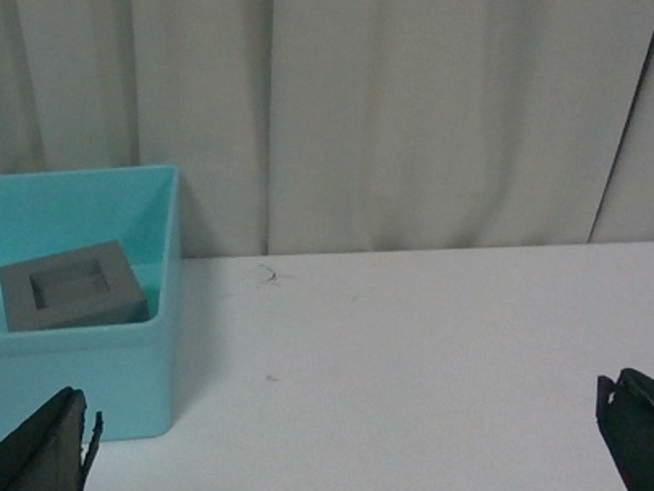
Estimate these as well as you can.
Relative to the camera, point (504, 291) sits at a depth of 0.591 m.
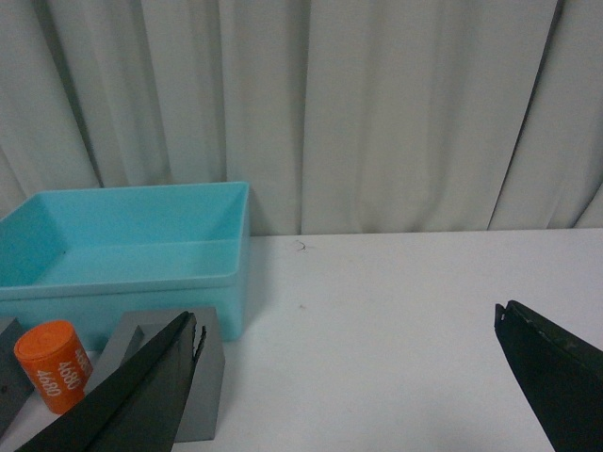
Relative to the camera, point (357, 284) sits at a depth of 0.522 m.
